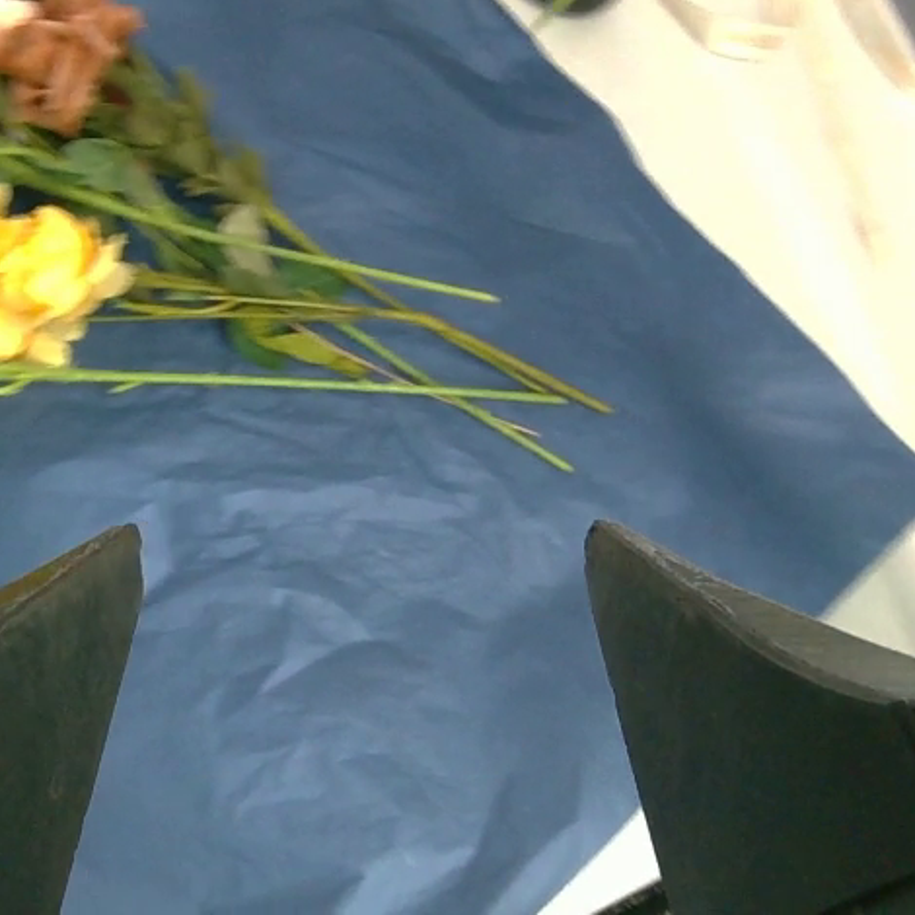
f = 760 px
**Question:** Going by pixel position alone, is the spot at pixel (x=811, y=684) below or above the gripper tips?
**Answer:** below

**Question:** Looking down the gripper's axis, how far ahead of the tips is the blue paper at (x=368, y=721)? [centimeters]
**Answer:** 4.9cm

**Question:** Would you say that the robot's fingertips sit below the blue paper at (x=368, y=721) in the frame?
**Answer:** no

